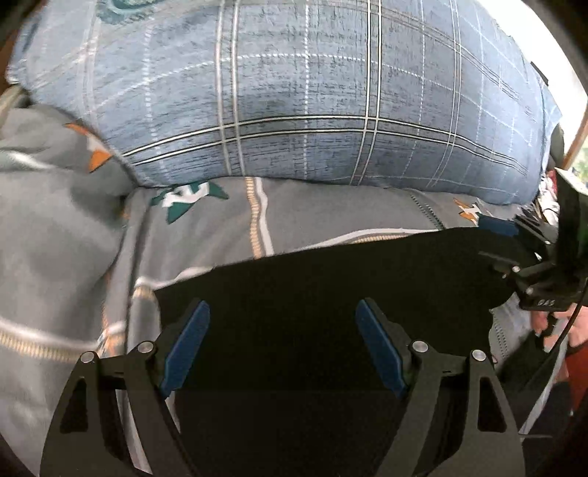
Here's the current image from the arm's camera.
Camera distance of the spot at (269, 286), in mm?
156 mm
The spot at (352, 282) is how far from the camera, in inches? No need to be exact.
6 in
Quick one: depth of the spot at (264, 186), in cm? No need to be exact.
24 cm
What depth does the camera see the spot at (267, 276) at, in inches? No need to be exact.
6 in
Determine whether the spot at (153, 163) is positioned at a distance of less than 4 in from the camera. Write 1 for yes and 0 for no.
0
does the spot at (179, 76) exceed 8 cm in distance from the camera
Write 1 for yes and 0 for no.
1
